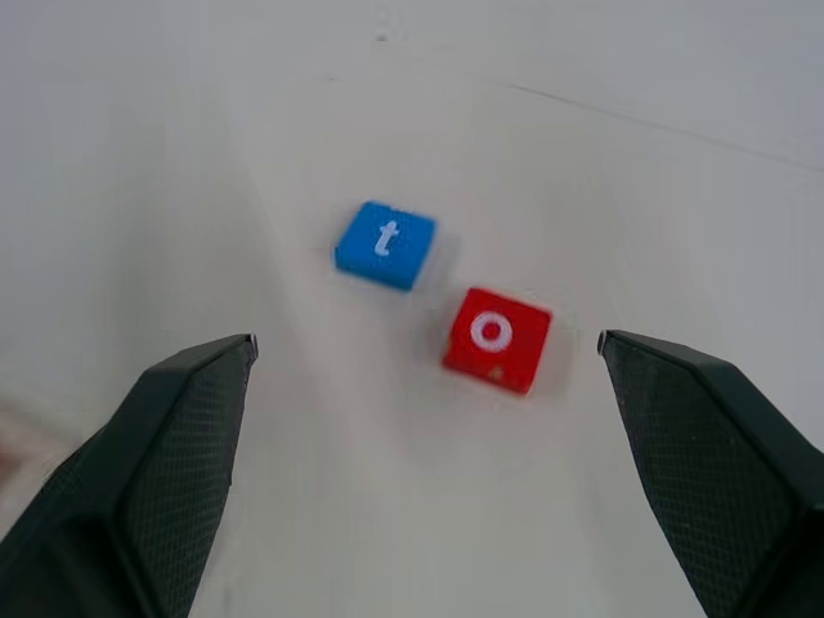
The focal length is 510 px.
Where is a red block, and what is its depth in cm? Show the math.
Pixel: (498, 334)
Edge pixels: (453, 324), (539, 354)
Apparent size = sqrt((539 - 453)^2 + (354 - 324)^2) = 91 px
Actual size ≈ 3.1 cm
Distance from the camera = focal length * actual size / apparent size = 510 * 3.1 / 91 = 17.4 cm
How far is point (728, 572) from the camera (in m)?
0.065
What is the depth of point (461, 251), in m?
0.207
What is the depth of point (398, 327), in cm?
18.8
